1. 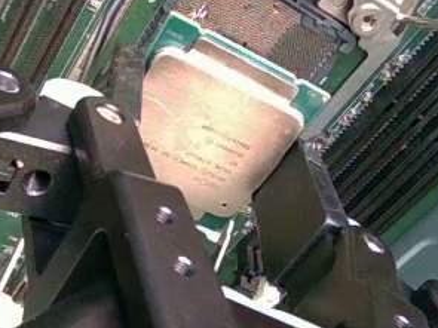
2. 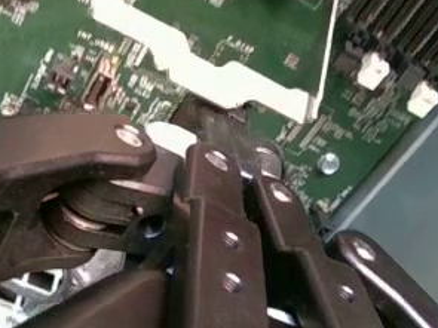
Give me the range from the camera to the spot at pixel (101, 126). about 4.4 inches
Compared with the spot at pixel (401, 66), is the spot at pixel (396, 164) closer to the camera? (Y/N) N
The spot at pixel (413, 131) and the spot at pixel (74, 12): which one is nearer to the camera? the spot at pixel (74, 12)
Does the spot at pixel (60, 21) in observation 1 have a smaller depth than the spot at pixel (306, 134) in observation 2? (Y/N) Y
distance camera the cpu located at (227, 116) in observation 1 about 5.7 inches
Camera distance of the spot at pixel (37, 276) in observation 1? about 3.9 inches
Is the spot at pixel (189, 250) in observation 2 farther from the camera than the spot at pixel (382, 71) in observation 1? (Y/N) N
